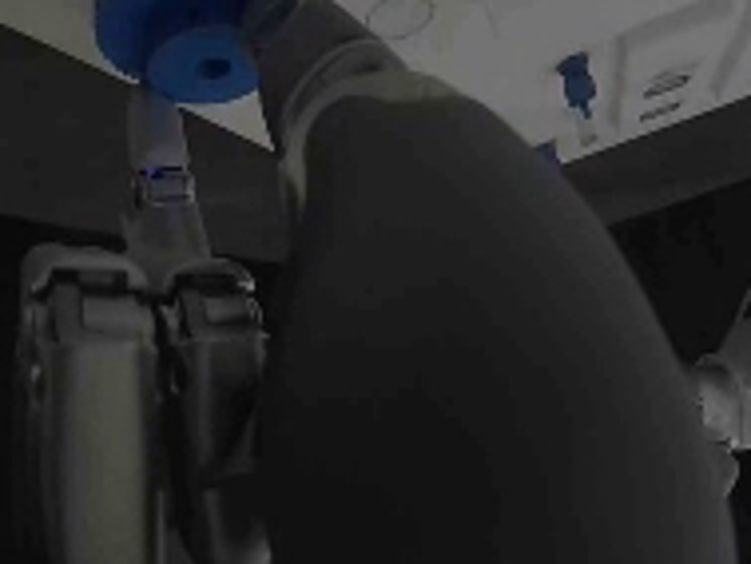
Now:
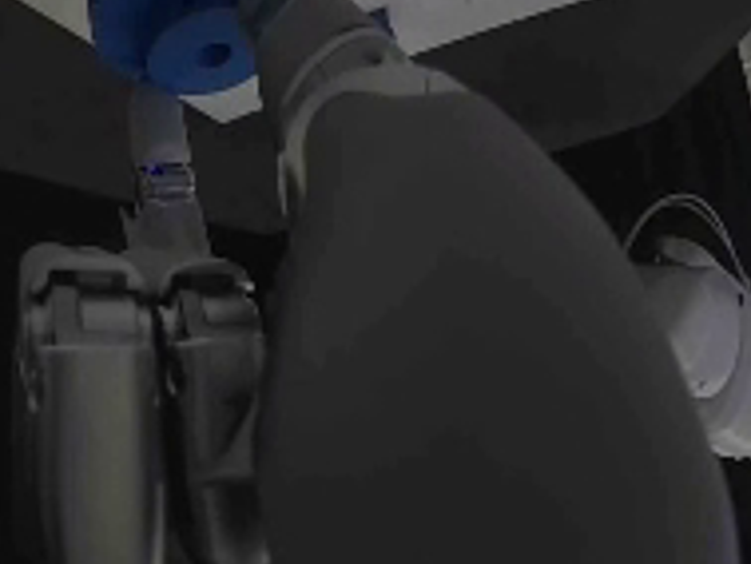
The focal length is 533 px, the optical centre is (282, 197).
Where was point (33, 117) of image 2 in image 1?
[266, 223]
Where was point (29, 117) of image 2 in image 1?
[263, 223]
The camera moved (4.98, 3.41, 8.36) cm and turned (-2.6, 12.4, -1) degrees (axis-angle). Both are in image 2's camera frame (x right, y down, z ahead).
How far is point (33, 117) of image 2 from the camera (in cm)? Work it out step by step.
Same point in image 1: (266, 223)
Lens distortion: too large to triangulate
Estimated depth ≈ 28.5 cm
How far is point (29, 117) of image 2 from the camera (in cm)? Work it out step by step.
Same point in image 1: (263, 223)
Lens distortion: too large to triangulate
Estimated depth ≈ 28.4 cm
